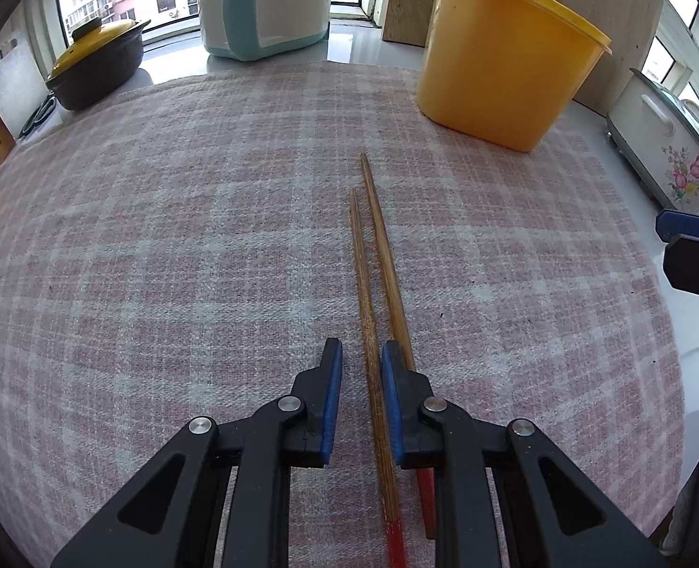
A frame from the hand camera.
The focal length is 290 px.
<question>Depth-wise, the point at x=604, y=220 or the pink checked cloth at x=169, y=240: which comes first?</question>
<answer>The nearer one is the pink checked cloth at x=169, y=240.</answer>
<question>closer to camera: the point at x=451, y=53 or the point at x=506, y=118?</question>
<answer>It's the point at x=451, y=53.</answer>
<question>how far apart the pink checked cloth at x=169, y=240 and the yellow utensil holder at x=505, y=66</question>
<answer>Close to 24.5 centimeters.</answer>
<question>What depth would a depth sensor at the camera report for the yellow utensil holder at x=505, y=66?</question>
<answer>Depth: 13.7 centimeters.</answer>
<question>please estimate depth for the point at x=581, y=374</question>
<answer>It's about 13.0 centimeters away.</answer>
